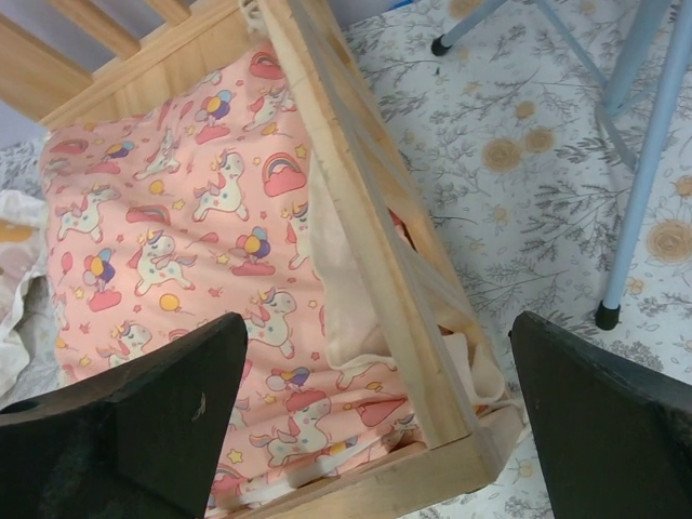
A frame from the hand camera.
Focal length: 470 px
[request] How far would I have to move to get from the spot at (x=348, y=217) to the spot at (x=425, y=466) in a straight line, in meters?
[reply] Roughly 0.10 m
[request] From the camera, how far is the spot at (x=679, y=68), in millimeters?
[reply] Roughly 270 mm
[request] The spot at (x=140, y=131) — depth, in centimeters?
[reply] Roughly 47 cm
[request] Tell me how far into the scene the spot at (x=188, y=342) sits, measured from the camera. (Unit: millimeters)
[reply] Roughly 117 mm
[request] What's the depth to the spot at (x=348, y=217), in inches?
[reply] Roughly 8 in
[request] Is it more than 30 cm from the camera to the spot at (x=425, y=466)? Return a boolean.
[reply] False
